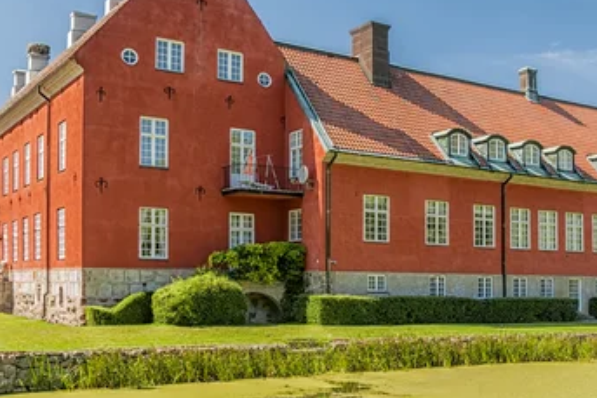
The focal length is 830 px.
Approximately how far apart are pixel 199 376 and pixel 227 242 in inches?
380

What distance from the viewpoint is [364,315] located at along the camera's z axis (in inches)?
841

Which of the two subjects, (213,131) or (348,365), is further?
(213,131)

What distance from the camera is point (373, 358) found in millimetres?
16203

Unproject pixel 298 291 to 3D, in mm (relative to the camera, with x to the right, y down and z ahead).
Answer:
(7, 2579, 23169)

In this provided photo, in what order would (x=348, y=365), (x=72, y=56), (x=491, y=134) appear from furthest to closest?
(x=491, y=134) → (x=72, y=56) → (x=348, y=365)

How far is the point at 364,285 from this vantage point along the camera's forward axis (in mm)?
23422

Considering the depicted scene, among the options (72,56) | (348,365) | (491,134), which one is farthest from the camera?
(491,134)

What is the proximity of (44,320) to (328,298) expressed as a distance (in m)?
8.27

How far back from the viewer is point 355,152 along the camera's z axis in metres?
23.1

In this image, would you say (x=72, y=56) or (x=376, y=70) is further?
(x=376, y=70)

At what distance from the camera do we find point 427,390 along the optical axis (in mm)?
13358

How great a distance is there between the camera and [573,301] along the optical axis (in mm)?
25925

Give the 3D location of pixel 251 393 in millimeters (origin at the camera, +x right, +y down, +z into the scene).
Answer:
(-731, 3052, 13000)

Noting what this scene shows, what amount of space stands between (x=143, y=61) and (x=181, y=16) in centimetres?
180

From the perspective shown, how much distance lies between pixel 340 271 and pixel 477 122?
8988 mm

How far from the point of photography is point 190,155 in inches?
929

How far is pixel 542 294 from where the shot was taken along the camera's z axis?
27758 millimetres

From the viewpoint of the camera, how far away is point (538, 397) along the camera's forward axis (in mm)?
12356

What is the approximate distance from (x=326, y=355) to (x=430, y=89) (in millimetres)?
15462

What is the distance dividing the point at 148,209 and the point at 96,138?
2.36 m

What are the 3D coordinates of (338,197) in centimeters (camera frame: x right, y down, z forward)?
(113, -5, 2315)

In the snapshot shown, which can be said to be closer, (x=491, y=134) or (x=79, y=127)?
(x=79, y=127)
